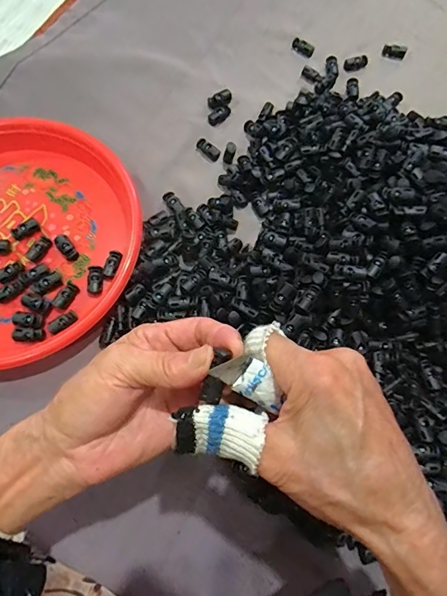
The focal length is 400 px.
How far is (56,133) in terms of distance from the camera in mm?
413

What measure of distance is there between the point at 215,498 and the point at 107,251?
0.252 meters

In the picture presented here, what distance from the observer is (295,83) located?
470 mm

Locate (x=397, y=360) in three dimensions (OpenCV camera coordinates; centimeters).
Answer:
(15.2, 5.5, 34.6)

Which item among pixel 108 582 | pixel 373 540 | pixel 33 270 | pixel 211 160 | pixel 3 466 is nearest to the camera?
pixel 373 540

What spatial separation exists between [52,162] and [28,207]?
5.5 cm

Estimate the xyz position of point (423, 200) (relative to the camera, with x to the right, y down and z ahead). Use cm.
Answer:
(18.0, -8.8, 35.8)

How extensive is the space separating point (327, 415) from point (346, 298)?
18.6 cm

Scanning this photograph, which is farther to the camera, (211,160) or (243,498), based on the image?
(211,160)

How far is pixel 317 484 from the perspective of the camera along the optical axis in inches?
6.71

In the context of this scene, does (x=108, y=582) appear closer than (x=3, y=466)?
No

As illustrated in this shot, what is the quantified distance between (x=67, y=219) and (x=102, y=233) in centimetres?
4.1

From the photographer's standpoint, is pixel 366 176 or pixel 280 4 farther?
pixel 280 4

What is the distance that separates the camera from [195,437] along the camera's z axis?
0.188 m

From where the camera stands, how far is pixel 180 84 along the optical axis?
0.466m

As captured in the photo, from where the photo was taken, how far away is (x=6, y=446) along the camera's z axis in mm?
224

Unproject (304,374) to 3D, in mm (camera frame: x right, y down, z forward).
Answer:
(37, 35, 181)

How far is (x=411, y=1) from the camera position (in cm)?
51.5

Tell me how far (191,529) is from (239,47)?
53.0cm

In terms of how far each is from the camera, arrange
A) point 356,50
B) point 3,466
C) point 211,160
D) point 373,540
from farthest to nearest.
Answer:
1. point 356,50
2. point 211,160
3. point 3,466
4. point 373,540

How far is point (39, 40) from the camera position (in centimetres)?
47.9

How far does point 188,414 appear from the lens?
0.621ft

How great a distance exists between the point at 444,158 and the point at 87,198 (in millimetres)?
358
